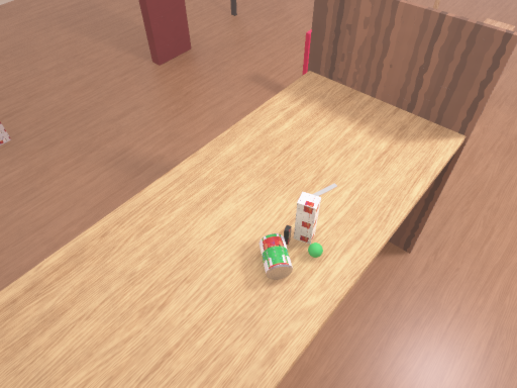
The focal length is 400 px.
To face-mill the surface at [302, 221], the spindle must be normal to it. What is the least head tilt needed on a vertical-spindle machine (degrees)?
roughly 90 degrees

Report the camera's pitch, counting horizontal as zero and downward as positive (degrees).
roughly 48 degrees

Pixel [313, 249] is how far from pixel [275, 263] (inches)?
roughly 5.3 in

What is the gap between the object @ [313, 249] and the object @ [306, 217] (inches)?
roughly 0.5 in

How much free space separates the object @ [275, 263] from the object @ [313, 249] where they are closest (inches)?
roughly 2.5 in

